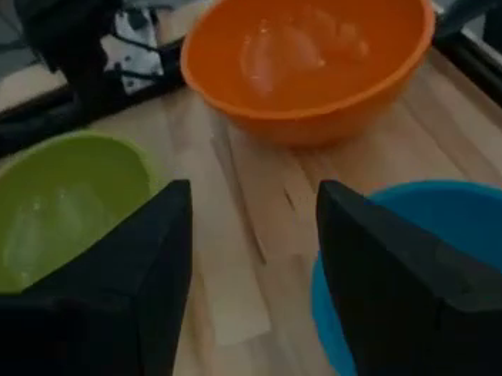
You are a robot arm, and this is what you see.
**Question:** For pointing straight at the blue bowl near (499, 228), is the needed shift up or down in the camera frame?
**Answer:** down

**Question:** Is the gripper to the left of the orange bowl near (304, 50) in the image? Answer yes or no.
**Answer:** Yes.

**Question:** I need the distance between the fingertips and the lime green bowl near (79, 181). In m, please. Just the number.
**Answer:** 0.366

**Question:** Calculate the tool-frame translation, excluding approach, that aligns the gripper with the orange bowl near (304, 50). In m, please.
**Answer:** 0.097 to the right / 0.051 down

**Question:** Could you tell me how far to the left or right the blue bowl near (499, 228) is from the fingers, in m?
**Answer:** 0.173 to the right

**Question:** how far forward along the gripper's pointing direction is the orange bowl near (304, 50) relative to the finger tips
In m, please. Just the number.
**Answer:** 0.413

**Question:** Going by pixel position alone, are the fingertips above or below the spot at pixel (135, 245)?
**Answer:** Above.

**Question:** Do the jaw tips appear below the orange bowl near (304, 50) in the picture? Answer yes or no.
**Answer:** Yes.

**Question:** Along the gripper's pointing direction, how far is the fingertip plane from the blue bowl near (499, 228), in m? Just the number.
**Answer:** 0.150

